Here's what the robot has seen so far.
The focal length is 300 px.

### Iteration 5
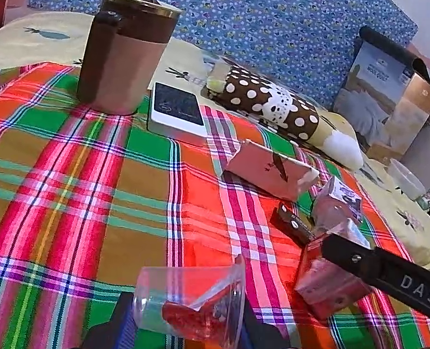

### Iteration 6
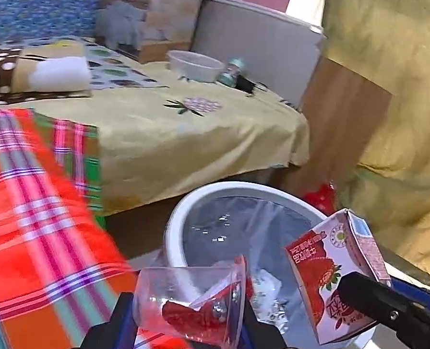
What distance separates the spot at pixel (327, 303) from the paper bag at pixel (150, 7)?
Roughly 1174 mm.
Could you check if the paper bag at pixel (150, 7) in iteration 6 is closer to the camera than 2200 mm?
Yes.
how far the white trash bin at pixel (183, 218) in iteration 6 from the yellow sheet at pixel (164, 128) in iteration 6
Roughly 408 mm.
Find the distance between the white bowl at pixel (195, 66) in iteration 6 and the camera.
Roughly 1063 mm.
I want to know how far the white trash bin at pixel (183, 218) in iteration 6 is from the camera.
Roughly 284 mm.
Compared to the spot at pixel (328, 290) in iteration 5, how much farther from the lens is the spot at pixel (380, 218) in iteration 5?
Roughly 234 mm.
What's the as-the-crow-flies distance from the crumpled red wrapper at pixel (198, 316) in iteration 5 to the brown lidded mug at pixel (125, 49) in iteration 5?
Roughly 264 mm.
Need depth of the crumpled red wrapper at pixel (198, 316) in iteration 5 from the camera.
Roughly 93 mm.
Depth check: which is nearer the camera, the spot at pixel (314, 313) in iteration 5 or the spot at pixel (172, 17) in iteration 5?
The spot at pixel (314, 313) in iteration 5.
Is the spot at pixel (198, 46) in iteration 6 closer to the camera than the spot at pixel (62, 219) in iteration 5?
No.
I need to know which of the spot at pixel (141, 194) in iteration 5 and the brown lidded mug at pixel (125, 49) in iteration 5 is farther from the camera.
The brown lidded mug at pixel (125, 49) in iteration 5.
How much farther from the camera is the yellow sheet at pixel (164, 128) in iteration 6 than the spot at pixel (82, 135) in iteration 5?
409 mm.
